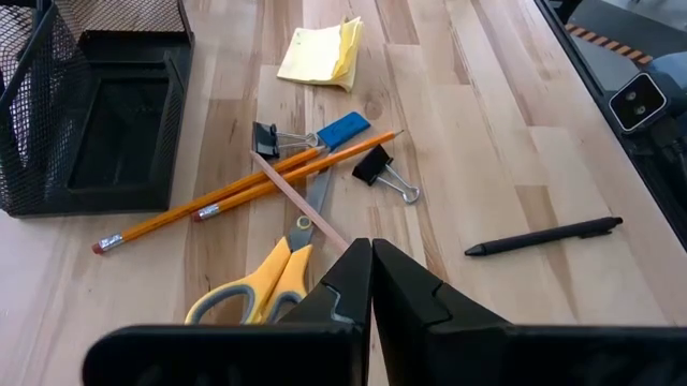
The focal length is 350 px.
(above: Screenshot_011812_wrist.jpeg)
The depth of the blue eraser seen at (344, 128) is 30.6 cm.
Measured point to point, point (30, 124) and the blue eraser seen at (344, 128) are 21.2 cm apart.
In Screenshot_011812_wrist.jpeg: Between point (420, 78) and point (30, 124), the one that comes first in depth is point (30, 124).
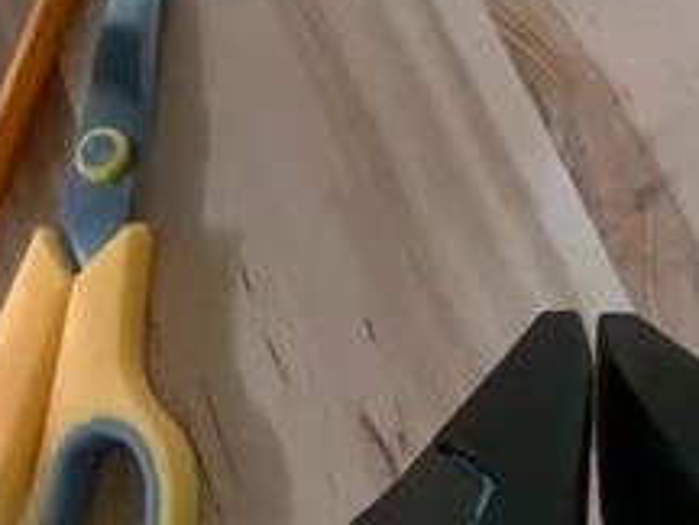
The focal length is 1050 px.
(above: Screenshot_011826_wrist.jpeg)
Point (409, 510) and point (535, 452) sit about 1.2 cm from each other.
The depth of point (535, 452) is 7.3 cm.
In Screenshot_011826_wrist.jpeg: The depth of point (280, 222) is 20.1 cm.
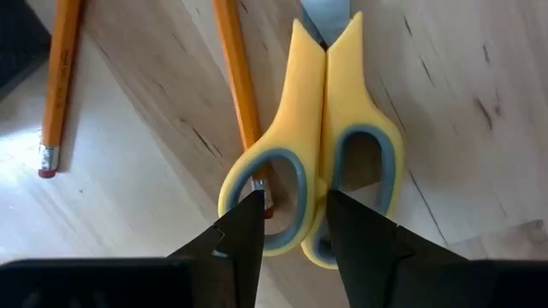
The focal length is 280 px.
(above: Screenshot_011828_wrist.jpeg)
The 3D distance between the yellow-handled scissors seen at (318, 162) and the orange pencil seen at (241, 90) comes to 4.1 cm.
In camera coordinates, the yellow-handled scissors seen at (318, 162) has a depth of 10.5 cm.
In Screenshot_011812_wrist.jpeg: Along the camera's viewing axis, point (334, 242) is 25.6 cm out.
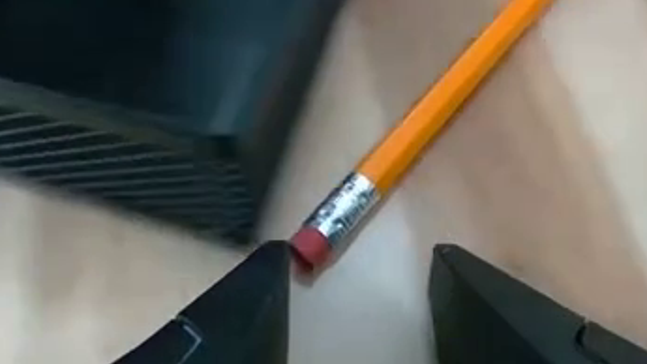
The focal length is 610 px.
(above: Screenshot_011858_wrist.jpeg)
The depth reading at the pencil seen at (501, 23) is 13.1 cm.
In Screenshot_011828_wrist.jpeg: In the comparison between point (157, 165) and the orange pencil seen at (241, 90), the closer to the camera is the orange pencil seen at (241, 90).
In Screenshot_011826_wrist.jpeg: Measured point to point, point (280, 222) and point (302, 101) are 2.4 cm apart.
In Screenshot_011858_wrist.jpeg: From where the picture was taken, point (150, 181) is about 10.0 cm away.
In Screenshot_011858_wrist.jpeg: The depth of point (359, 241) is 11.0 cm.
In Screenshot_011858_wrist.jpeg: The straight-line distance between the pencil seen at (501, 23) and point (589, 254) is 5.2 cm.
